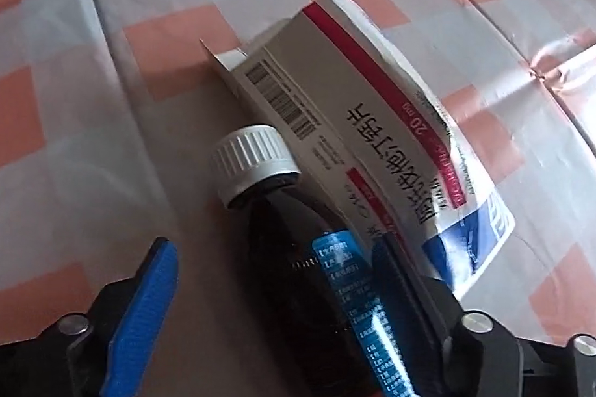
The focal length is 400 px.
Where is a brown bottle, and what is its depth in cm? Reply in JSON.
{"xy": [323, 308], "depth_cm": 11.5}
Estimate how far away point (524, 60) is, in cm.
24.7
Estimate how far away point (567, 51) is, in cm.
26.4
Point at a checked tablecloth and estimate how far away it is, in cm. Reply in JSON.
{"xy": [11, 126], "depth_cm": 17.4}
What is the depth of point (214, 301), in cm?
14.9
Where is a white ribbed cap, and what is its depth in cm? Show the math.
Pixel: (255, 165)
Edges: (214, 176), (285, 143)
Size in pixels = √((285 − 214)² + (176 − 143)²) = 78 px
Real size ≈ 2.9 cm
Depth = focal length × real size / size in pixels = 400 × 2.9 / 78 = 14.9 cm
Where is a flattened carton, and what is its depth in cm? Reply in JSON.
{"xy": [375, 139], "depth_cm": 14.2}
